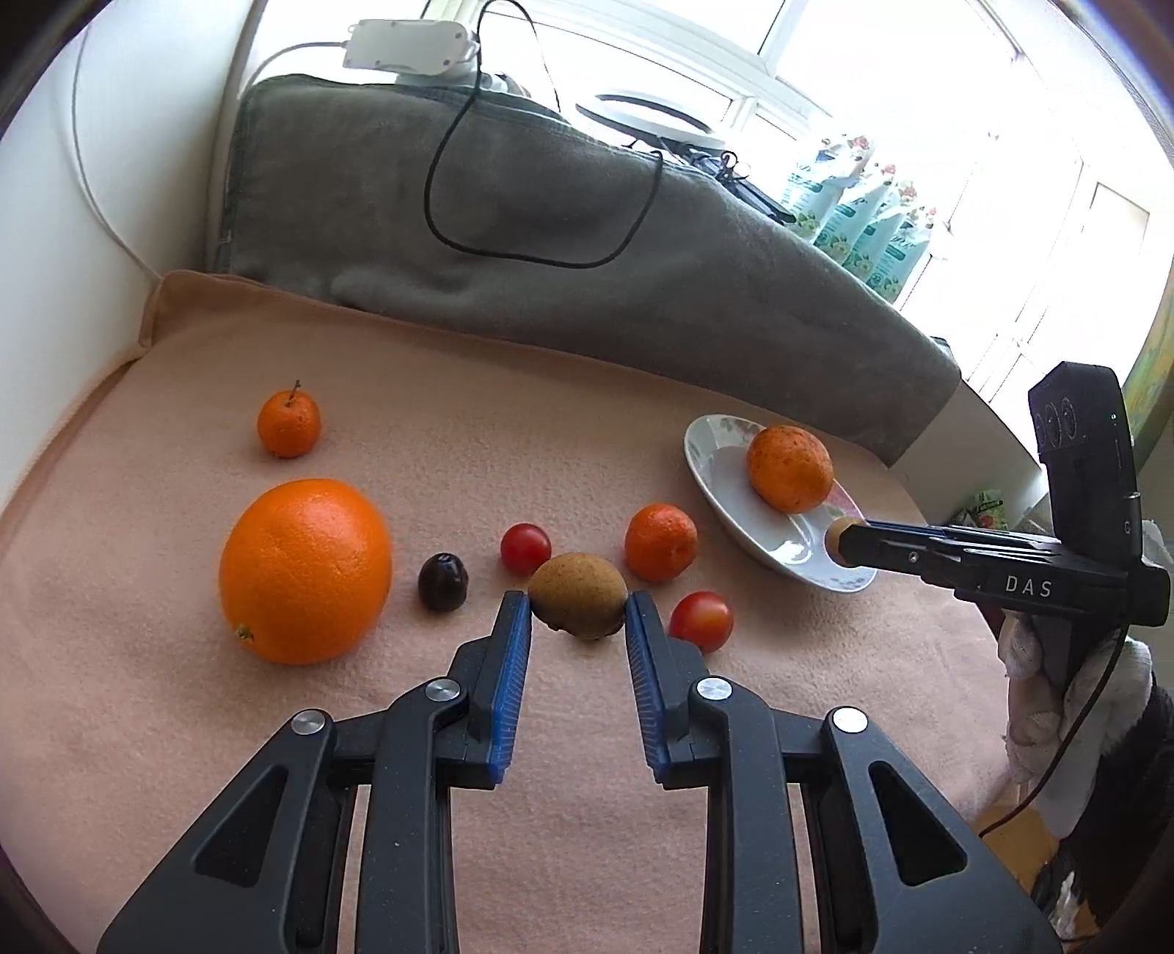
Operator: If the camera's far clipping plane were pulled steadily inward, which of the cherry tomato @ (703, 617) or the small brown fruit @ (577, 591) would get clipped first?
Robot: The cherry tomato.
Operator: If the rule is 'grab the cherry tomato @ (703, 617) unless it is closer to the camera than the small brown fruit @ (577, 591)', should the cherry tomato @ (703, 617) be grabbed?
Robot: Yes.
